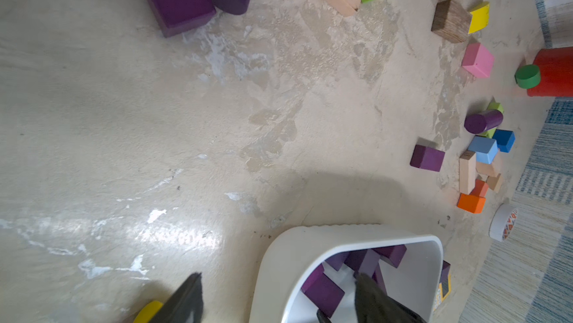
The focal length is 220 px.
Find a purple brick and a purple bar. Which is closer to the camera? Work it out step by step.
Purple brick: at (324, 293), depth ≈ 23.7 cm
Purple bar: at (179, 1), depth ≈ 11.9 cm
Comparison: 11.9 < 23.7
Closer to the camera: purple bar
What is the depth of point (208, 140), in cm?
16.7
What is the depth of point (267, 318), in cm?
17.2
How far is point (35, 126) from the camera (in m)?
0.119
